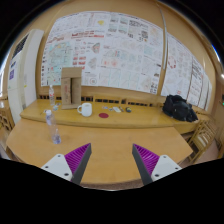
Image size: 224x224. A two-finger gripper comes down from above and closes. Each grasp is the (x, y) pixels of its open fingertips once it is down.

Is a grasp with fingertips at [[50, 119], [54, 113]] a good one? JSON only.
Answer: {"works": true}

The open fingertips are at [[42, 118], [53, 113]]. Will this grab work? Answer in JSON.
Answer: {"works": true}

